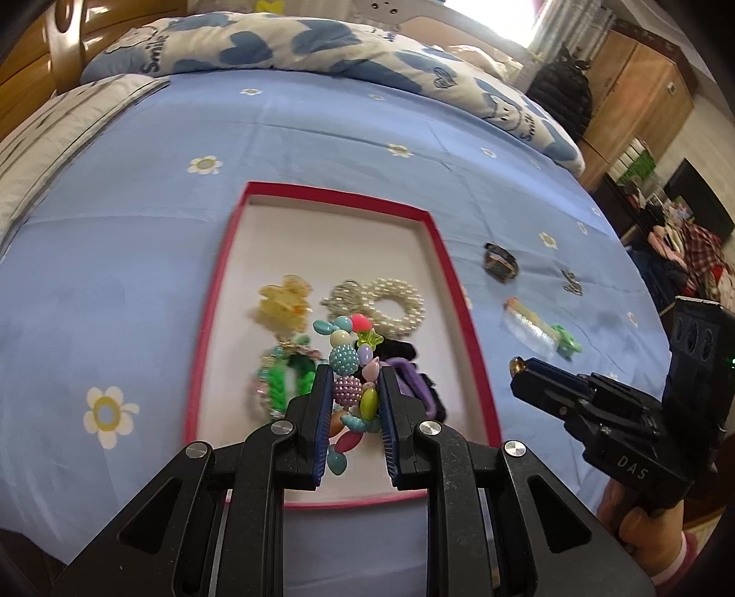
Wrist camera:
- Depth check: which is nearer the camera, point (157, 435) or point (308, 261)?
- Point (157, 435) sits closer.
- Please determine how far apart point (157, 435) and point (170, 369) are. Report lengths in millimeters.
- Around 49 millimetres, point to point.
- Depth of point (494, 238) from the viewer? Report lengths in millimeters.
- About 382 millimetres from the camera.
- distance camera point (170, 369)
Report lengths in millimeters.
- 167 millimetres from the camera.
